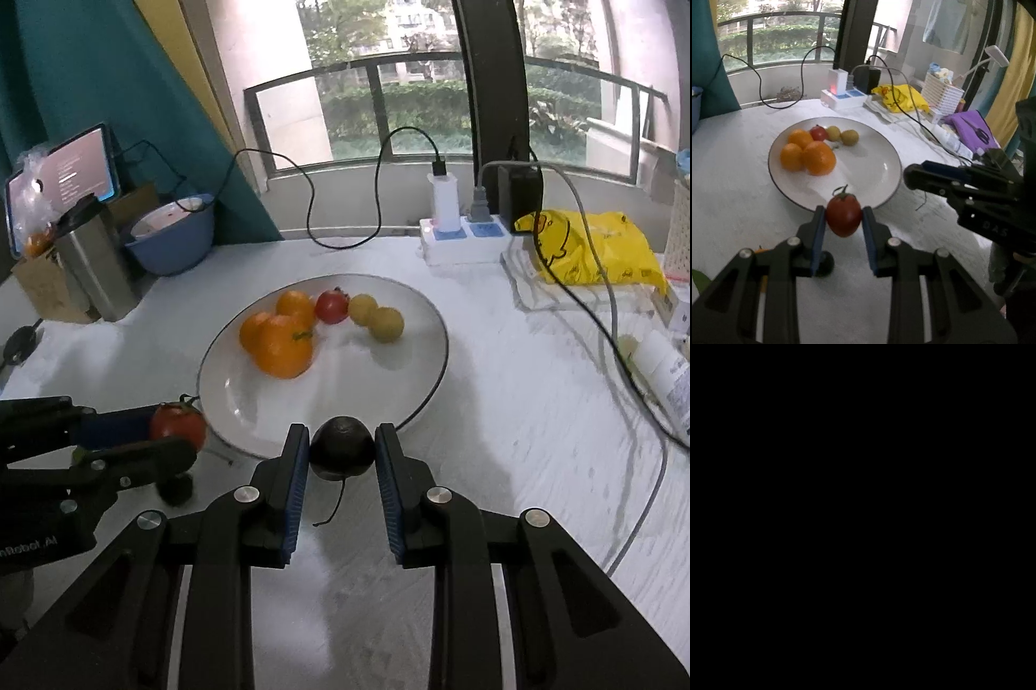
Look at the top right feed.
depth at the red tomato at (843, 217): 111 mm
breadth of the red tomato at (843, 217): 29 mm
